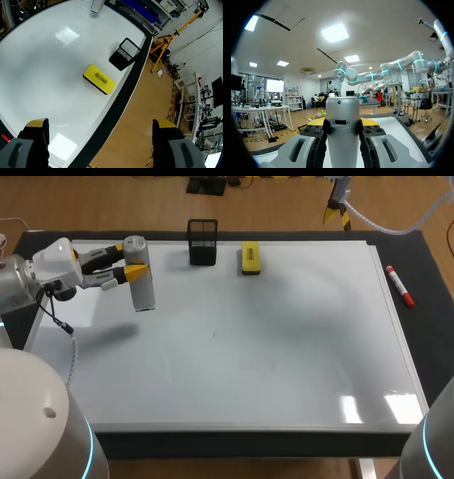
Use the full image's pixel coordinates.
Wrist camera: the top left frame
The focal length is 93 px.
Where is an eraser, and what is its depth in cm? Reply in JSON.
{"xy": [99, 78], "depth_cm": 30.1}
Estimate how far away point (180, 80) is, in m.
1.807
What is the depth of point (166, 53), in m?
1.548
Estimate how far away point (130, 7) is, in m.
1.306
